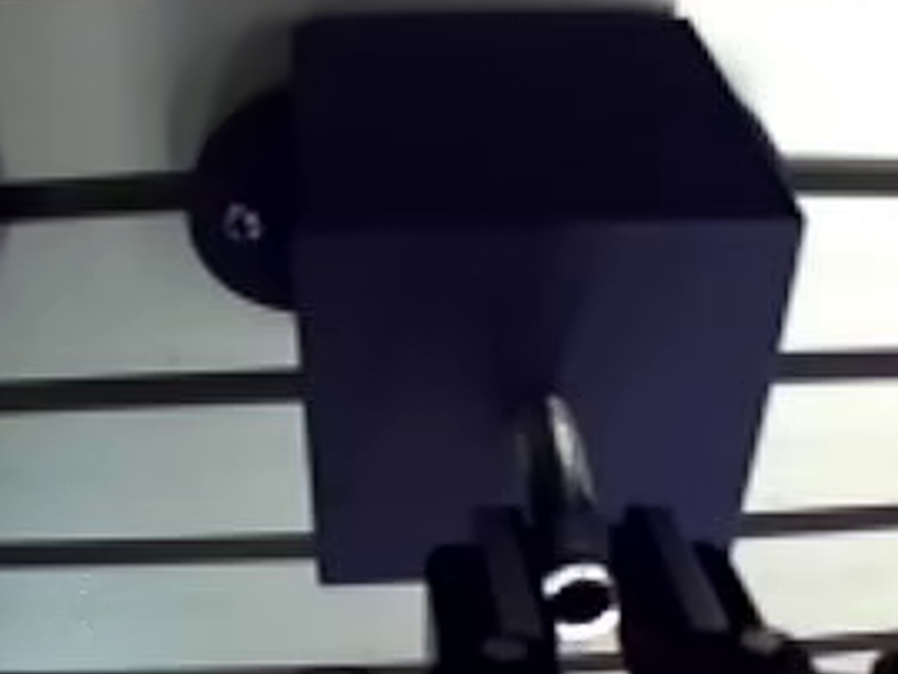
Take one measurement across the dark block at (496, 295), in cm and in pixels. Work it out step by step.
True span: about 7.3 cm
Edge pixels: (299, 301), (786, 288)
Span in pixels = sqrt((786 - 299)^2 + (301 - 288)^2) = 487 px
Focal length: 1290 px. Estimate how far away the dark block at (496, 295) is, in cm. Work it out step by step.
Distance from the camera = focal length * true span / span in pixels = 1290 * 7.3 / 487 = 19.3 cm
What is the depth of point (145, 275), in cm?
26.7
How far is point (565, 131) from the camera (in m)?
0.194
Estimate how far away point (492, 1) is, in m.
0.229
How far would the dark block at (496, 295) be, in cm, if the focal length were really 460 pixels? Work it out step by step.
Distance from the camera = focal length * true span / span in pixels = 460 * 7.3 / 487 = 6.9 cm
